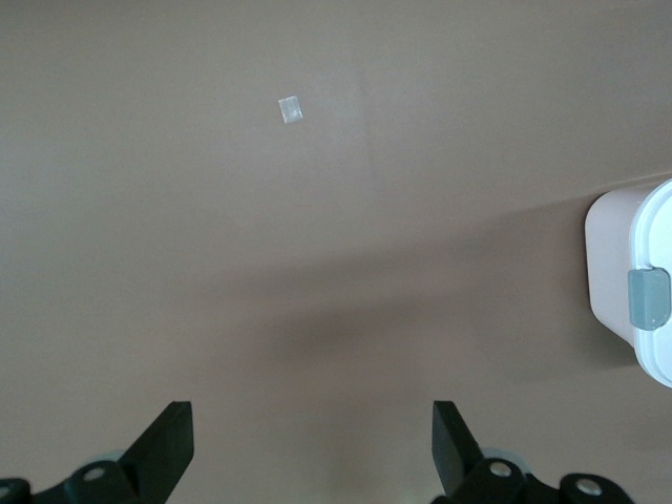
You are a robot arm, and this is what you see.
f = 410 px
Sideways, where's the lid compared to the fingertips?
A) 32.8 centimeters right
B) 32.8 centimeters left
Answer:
A) 32.8 centimeters right
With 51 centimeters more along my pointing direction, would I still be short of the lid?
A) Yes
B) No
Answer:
B) No
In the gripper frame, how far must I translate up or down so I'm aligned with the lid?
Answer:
0.5 centimeters up.
